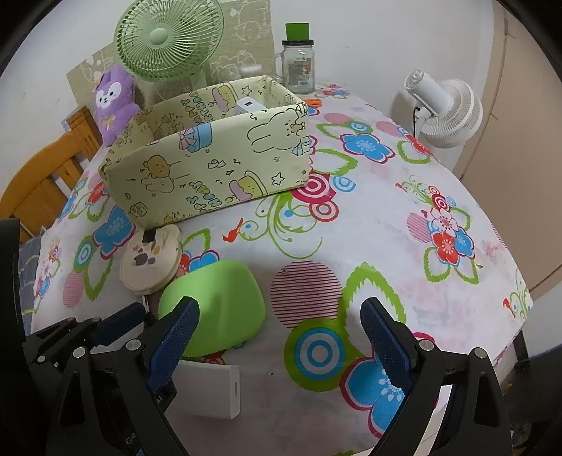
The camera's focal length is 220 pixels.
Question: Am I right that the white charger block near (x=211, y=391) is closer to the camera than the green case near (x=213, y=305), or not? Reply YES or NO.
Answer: YES.

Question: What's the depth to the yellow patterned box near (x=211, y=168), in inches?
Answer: 6.9

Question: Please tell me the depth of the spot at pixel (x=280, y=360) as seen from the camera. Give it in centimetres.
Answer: 14.0

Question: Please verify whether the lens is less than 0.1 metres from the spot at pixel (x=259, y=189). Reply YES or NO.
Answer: NO.

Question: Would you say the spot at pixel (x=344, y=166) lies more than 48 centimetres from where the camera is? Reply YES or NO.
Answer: NO.

